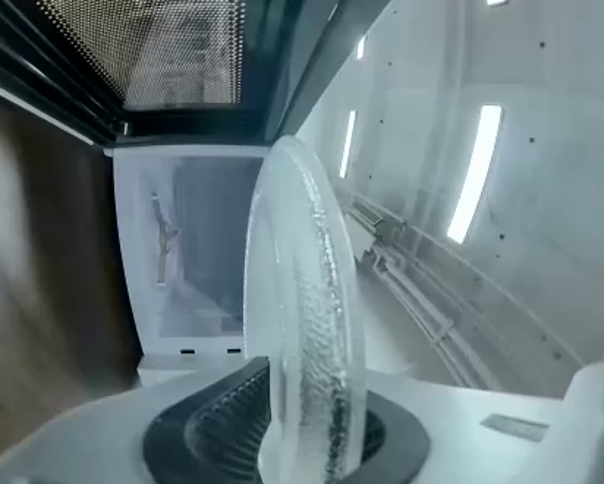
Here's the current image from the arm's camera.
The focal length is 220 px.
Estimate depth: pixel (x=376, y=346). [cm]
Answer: approx. 233.5 cm
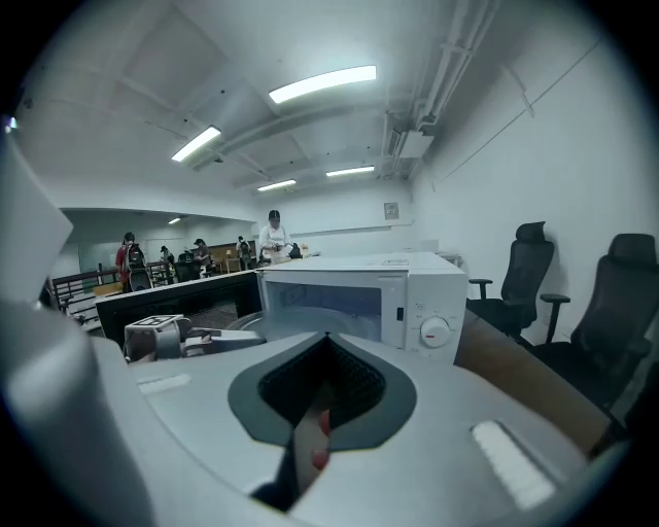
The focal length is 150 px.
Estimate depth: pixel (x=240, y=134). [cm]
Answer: approx. 244.2 cm
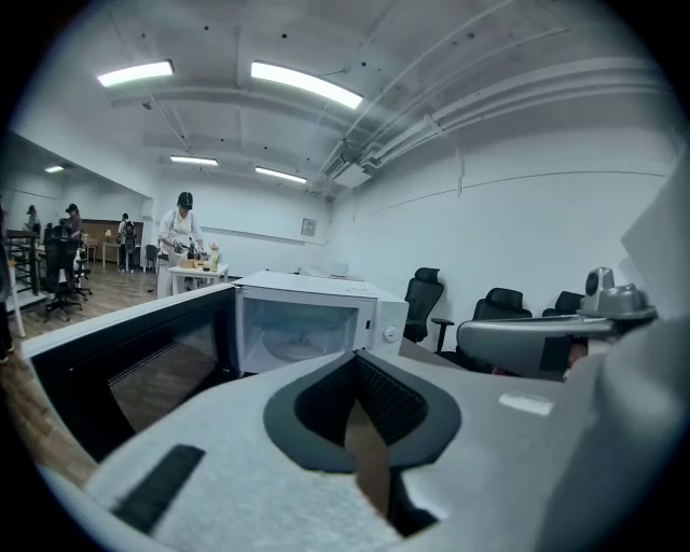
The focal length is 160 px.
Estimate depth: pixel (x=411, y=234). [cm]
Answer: approx. 222.2 cm
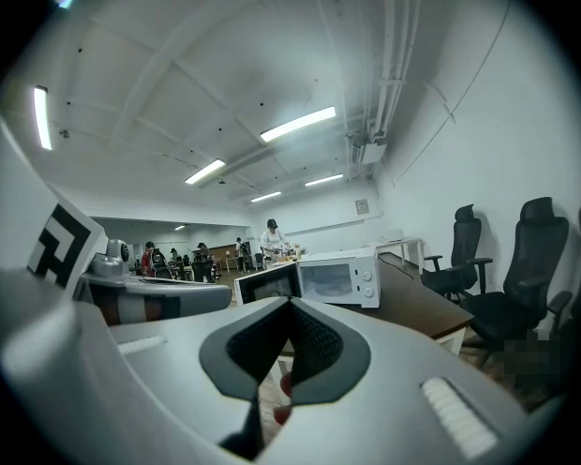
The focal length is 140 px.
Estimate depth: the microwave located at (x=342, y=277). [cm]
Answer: approx. 87.6 cm
